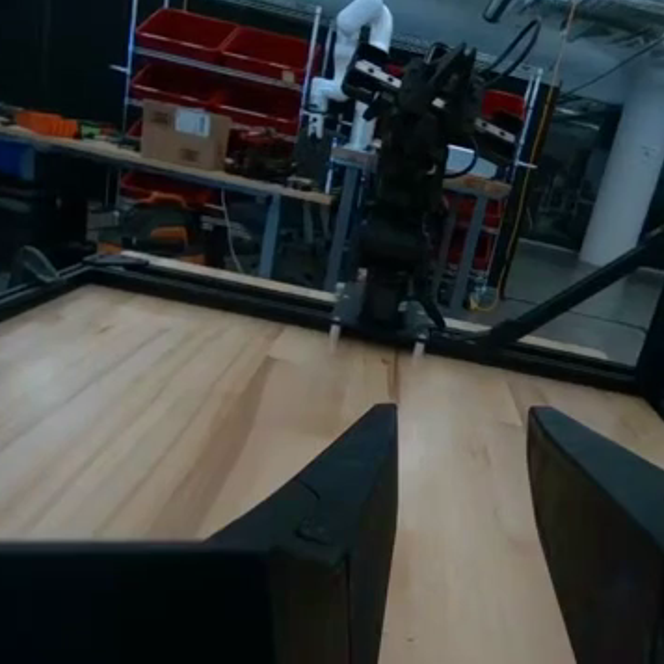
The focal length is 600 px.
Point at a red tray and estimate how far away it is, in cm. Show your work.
Location: (177, 32)
Edges: (142, 24), (221, 43)
Size in the image = √((221 - 142)² + (43 - 24)²) = 81 px
True size ≈ 50.8 cm
Distance = focal length × true size / size in the image = 600 × 50.8 / 81 = 376.3 cm
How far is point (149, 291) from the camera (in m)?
0.747
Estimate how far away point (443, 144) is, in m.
0.599
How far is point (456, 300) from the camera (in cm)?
344.3
